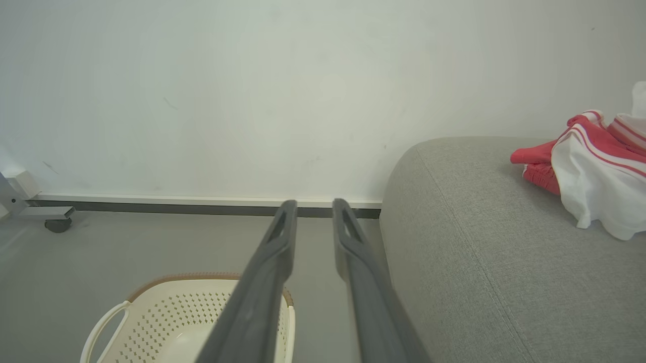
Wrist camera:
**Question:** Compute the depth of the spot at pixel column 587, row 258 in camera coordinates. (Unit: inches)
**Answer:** 8.9 inches

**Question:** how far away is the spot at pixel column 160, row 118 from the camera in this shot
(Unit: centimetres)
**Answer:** 60.4 centimetres

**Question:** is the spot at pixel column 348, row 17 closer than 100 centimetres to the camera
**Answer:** Yes

